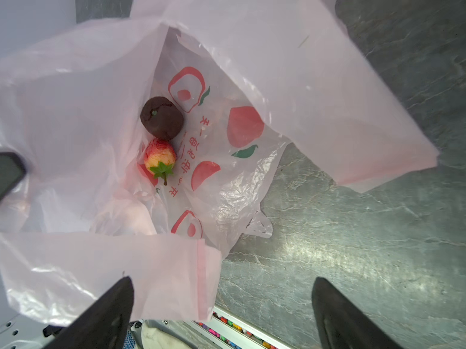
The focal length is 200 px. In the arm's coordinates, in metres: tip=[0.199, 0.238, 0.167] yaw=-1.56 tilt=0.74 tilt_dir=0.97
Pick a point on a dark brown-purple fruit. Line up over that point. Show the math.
Dark brown-purple fruit: at (162, 117)
Going straight down, the gripper lands at: (307, 218)
Offset right in the picture: about -0.194 m
Offset up in the picture: about 0.115 m
Picture right, in the arm's axes = (cos(yaw), sin(yaw)) = (cos(-1.56), sin(-1.56)) = (0.011, -1.000)
Picture up, in the arm's axes = (-sin(yaw), cos(yaw)) = (1.000, 0.011)
Move = offset right * picture right + offset up * picture up = -0.194 * (0.011, -1.000) + 0.115 * (1.000, 0.011) = (0.113, 0.195) m
New position = tip + move = (0.199, 0.238) + (0.113, 0.195) = (0.312, 0.433) m
Length of the move = sqrt(0.113^2 + 0.195^2) = 0.225 m
Lined up to begin with (within 0.02 m)? 0.225 >= 0.02, so no
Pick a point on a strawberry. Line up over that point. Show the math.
Strawberry: at (160, 157)
Going straight down, the gripper lands at: (307, 218)
Offset right in the picture: about -0.205 m
Offset up in the picture: about 0.062 m
Picture right, in the arm's axes = (cos(yaw), sin(yaw)) = (cos(-1.56), sin(-1.56)) = (0.011, -1.000)
Picture up, in the arm's axes = (-sin(yaw), cos(yaw)) = (1.000, 0.011)
Move = offset right * picture right + offset up * picture up = -0.205 * (0.011, -1.000) + 0.062 * (1.000, 0.011) = (0.060, 0.206) m
New position = tip + move = (0.199, 0.238) + (0.060, 0.206) = (0.259, 0.444) m
Length of the move = sqrt(0.060^2 + 0.206^2) = 0.215 m
Lined up to begin with (within 0.02 m)? 0.215 >= 0.02, so no
